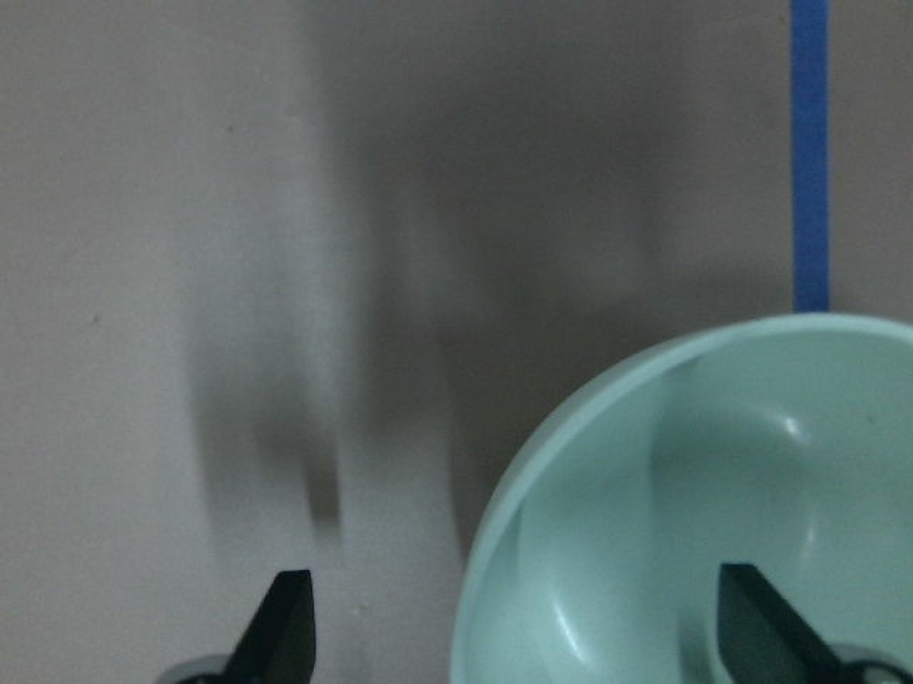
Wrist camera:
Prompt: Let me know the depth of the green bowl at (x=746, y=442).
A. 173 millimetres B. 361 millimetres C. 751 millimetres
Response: A

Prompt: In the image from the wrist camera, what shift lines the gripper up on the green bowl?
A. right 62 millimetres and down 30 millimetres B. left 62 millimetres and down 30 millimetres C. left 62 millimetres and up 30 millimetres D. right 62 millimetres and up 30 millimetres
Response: D

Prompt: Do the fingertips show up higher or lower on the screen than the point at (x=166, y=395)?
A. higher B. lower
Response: B

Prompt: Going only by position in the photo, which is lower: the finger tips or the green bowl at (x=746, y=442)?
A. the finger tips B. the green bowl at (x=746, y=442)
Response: A

